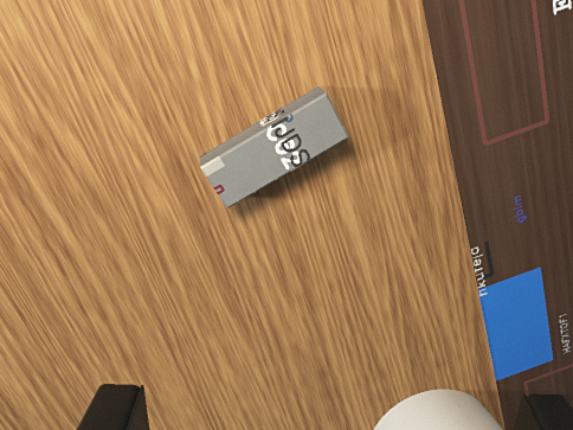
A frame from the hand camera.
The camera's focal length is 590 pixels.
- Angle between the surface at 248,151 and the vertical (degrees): 89
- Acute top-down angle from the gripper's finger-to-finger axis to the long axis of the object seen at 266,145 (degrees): 30
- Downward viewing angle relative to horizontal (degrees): 67
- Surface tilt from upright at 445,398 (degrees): 5
